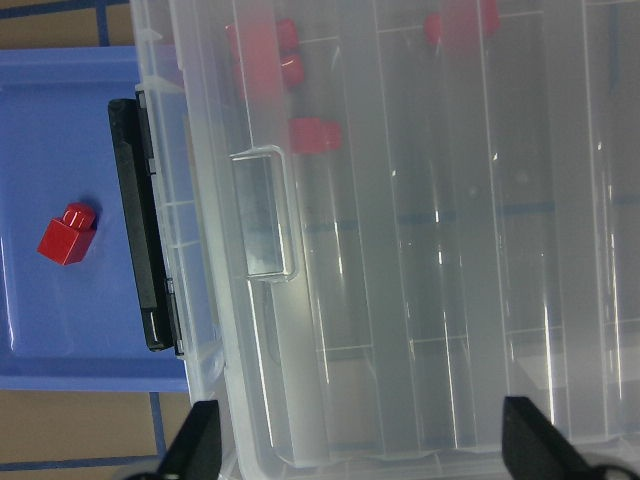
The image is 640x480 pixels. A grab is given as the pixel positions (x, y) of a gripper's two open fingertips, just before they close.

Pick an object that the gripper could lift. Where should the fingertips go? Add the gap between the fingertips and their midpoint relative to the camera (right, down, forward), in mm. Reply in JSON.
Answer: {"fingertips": [[37, 218], [109, 254]], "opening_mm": 81, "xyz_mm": [-251, -5, 466]}

